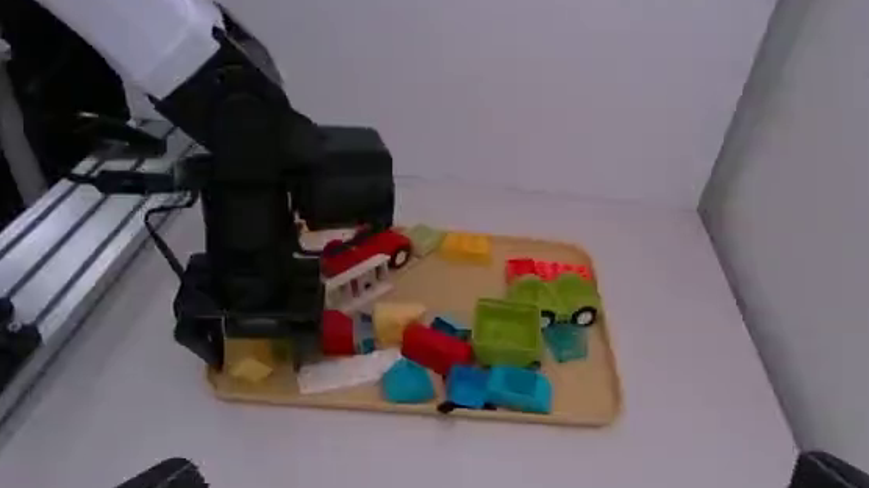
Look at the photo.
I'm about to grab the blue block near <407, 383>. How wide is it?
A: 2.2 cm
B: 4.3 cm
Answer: B
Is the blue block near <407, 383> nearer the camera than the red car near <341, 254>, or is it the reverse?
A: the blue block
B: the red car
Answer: A
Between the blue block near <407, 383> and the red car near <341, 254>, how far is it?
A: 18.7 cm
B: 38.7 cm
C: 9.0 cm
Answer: A
